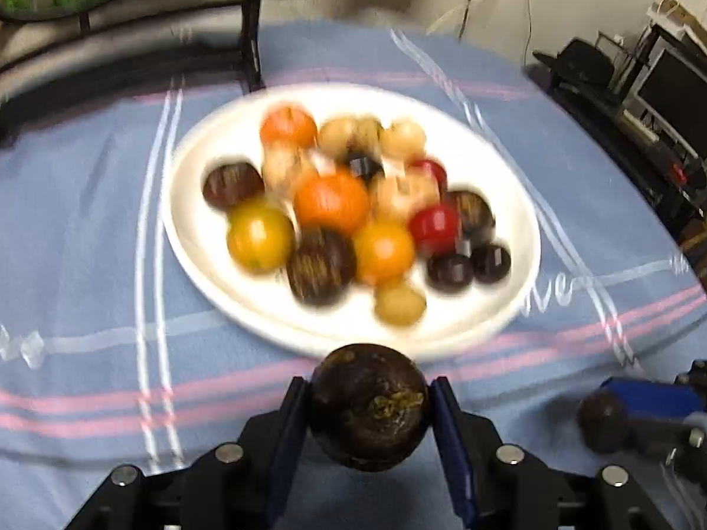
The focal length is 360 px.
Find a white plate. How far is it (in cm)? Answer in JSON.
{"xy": [222, 132], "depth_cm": 23.8}
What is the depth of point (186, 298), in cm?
19.1
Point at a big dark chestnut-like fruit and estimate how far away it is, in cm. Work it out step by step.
Location: (369, 407)
Endpoints: (308, 407), (429, 407)
Span in the image = 429 - 308 = 121 px
Actual span ≈ 3.9 cm
Depth = focal length · actual span / span in the image = 360 · 3.9 / 121 = 11.6 cm
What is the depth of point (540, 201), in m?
0.29
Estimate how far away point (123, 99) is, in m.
0.28
